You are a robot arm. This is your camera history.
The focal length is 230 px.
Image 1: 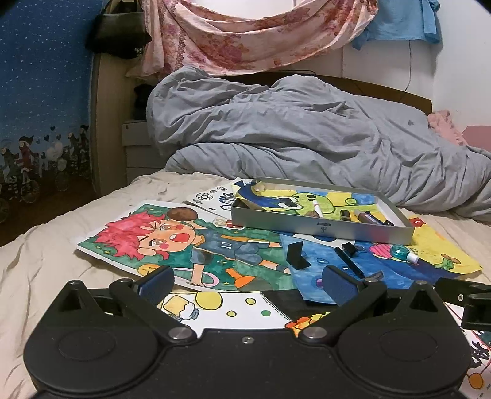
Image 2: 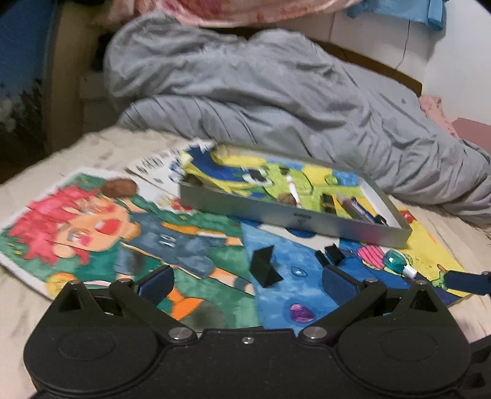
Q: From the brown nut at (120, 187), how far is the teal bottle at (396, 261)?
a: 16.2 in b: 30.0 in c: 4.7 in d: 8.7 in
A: a
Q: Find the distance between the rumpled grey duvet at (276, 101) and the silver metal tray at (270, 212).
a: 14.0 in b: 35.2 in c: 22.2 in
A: a
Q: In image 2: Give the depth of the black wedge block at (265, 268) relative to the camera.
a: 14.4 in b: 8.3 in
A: b
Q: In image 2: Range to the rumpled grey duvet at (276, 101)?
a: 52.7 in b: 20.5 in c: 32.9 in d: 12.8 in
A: b
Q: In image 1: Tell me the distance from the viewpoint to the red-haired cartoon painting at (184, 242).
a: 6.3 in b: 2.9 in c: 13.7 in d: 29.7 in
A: c
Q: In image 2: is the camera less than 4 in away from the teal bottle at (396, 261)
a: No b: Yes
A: a
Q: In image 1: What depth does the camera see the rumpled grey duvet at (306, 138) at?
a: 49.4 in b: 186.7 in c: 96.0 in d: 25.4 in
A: d
